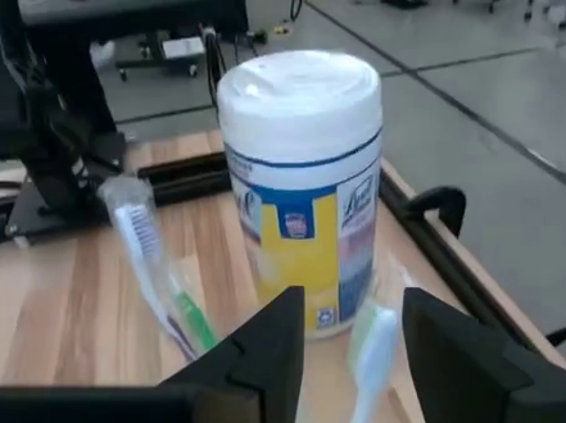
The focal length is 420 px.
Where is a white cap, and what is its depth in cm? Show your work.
Position in the image: (298, 96)
Endpoints: (220, 112), (380, 100)
Apparent size = √((380 - 220)² + (112 - 100)²) = 160 px
Real size ≈ 9.9 cm
Depth = focal length × real size / apparent size = 420 × 9.9 / 160 = 26.0 cm
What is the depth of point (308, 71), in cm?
27.0
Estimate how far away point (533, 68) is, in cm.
307.1
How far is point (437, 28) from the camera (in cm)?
391.4
